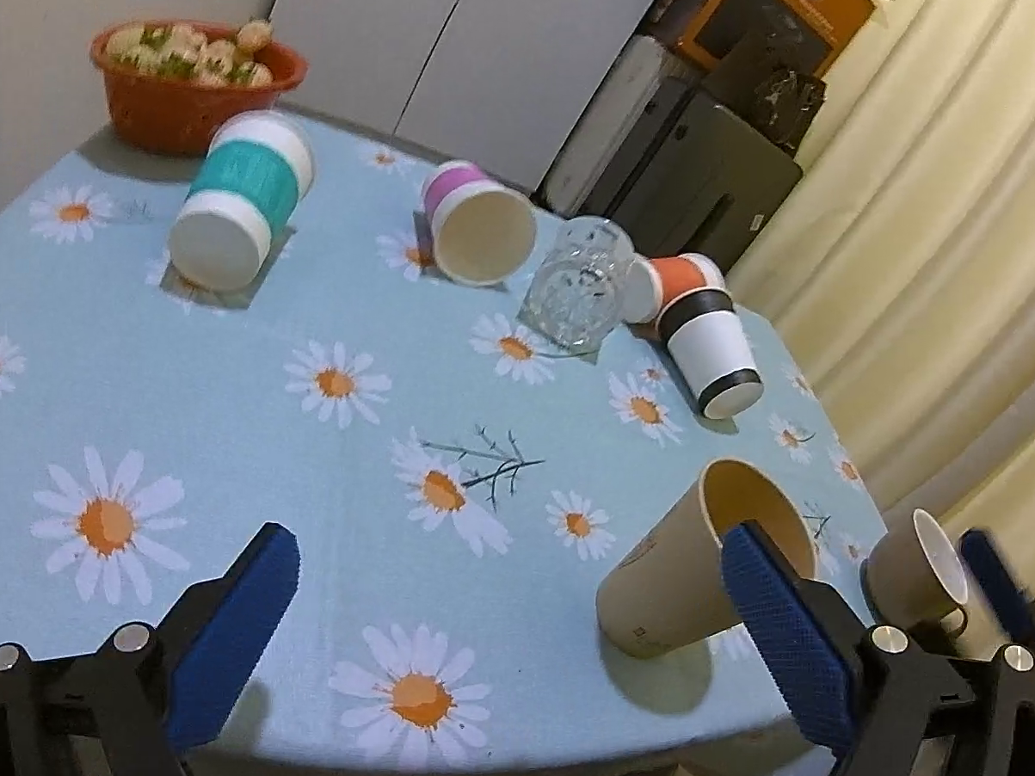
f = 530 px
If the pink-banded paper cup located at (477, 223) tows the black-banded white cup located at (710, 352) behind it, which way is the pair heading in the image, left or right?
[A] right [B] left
[B]
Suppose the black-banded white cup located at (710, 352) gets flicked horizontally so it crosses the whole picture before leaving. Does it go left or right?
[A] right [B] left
[B]
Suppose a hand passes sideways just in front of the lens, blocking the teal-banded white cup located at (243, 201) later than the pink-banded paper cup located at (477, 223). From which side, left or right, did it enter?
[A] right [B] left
[A]
